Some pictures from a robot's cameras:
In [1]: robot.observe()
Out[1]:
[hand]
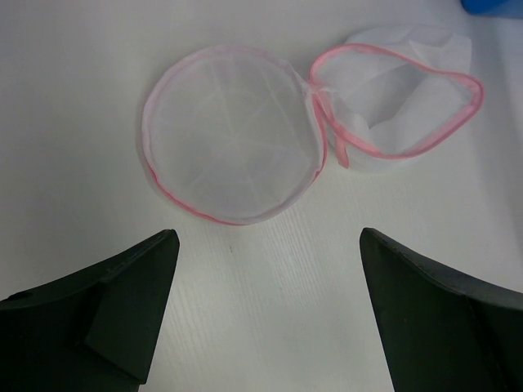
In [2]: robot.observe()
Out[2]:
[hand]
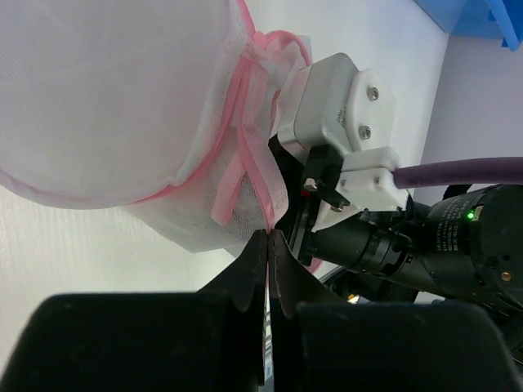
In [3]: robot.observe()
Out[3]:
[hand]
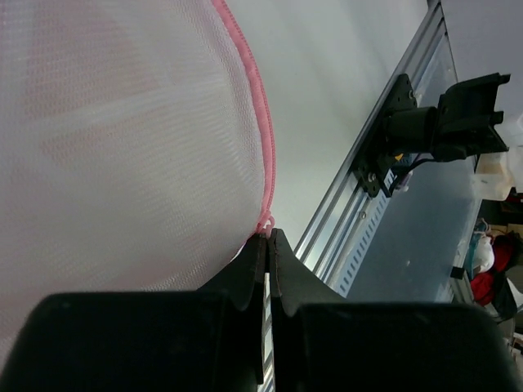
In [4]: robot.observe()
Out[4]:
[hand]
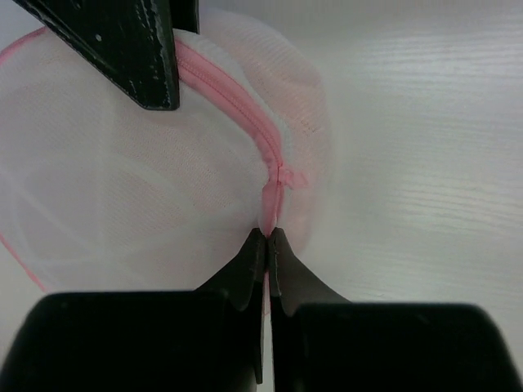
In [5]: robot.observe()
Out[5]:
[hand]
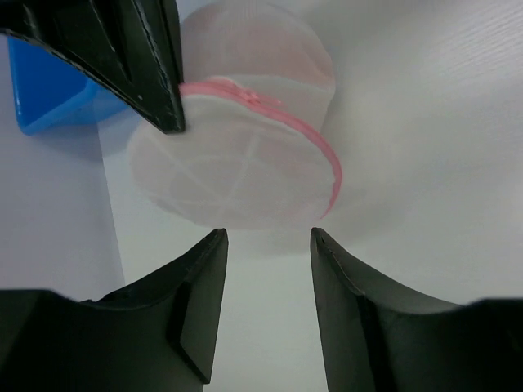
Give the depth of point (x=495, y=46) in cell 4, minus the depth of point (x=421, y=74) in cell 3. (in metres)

-0.359

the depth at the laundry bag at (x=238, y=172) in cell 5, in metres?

0.198

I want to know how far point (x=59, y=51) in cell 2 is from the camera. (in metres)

0.198

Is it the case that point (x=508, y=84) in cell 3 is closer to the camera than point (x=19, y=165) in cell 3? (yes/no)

no

